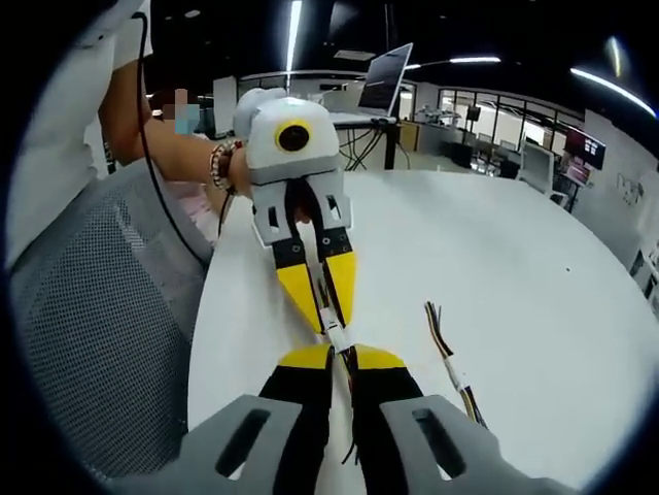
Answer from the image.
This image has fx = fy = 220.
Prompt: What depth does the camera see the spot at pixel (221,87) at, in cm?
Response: It's roughly 373.7cm from the lens.

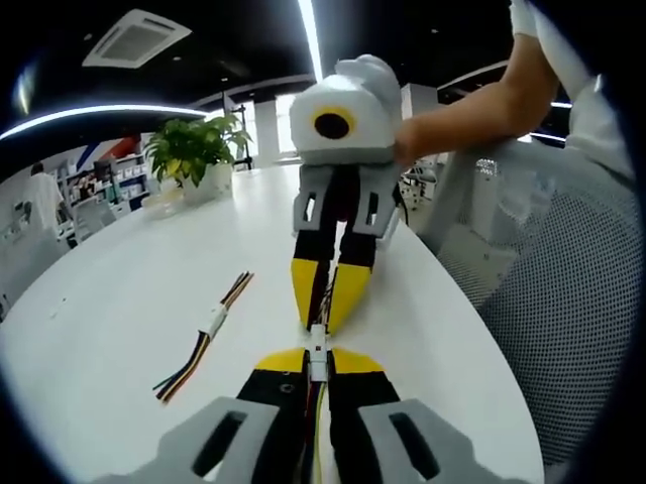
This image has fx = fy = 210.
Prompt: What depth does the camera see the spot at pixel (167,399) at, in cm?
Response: It's roughly 8.8cm from the lens.

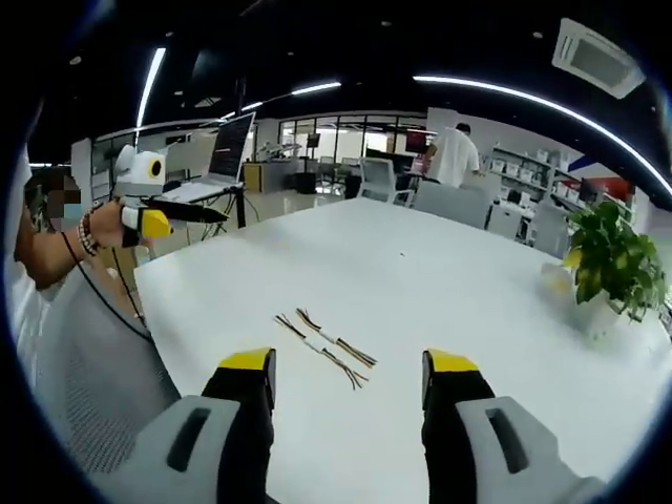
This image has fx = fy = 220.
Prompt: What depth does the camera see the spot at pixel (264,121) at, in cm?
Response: It's roughly 519.4cm from the lens.

